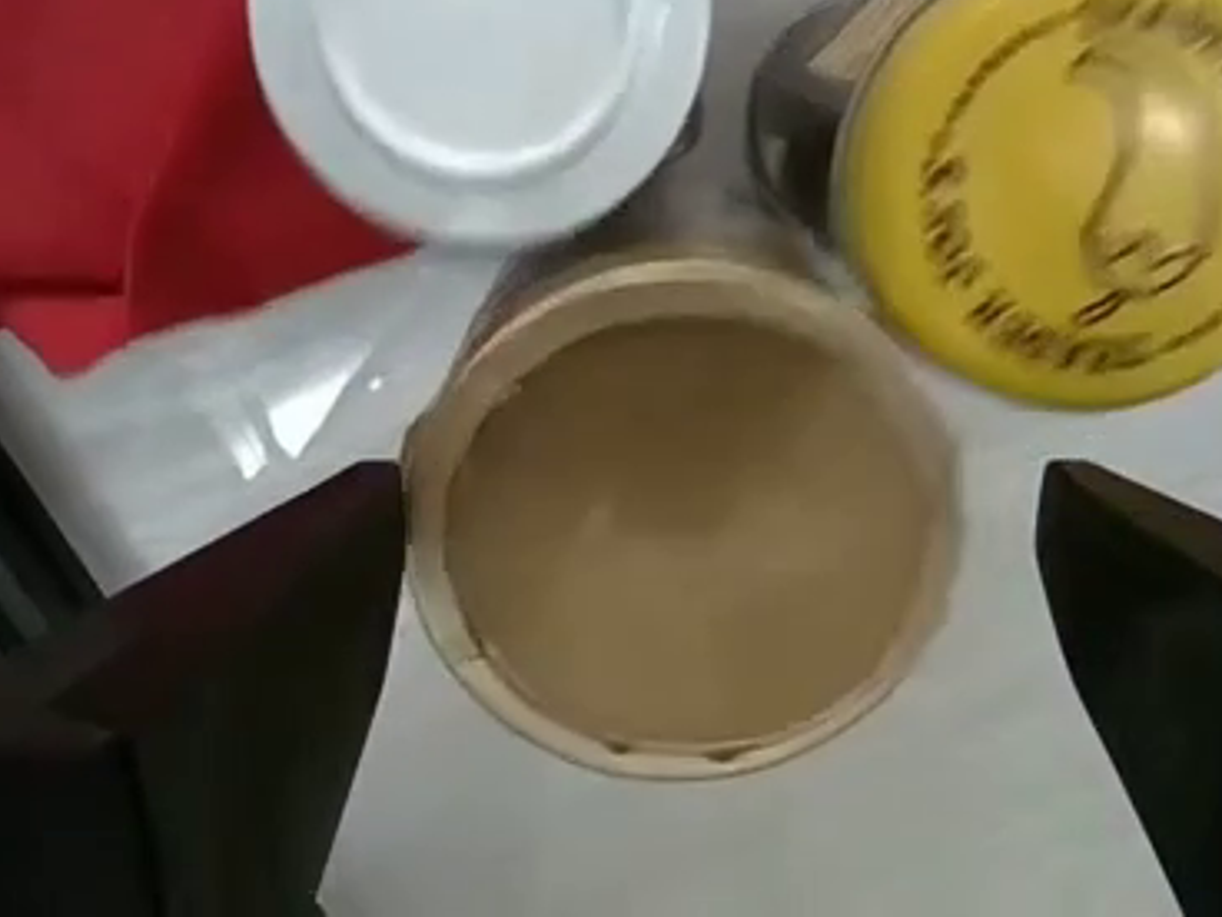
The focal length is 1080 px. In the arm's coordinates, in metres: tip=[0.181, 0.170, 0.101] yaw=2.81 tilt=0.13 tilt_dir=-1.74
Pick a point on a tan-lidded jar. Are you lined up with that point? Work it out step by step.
Tan-lidded jar: pixel (682, 500)
Where the gripper would land: (731, 505)
Offset right in the picture ~ -0.004 m
Offset up in the picture ~ 0.001 m
Picture right, in the arm's axes = (cos(yaw), sin(yaw)) = (cos(2.81), sin(2.81)) = (-0.946, 0.326)
Picture up, in the arm's axes = (-sin(yaw), cos(yaw)) = (-0.326, -0.946)
Move = offset right * picture right + offset up * picture up = -0.004 * (-0.946, 0.326) + 0.001 * (-0.326, -0.946) = (0.003, -0.002) m
Goal = tip + move = (0.181, 0.170) + (0.003, -0.002) = (0.184, 0.168) m
Distance to move = sqrt(0.003**2 + (-0.002)**2) = 0.004 m
Lined up (within 0.02 m)? 0.004 < 0.02, so yes
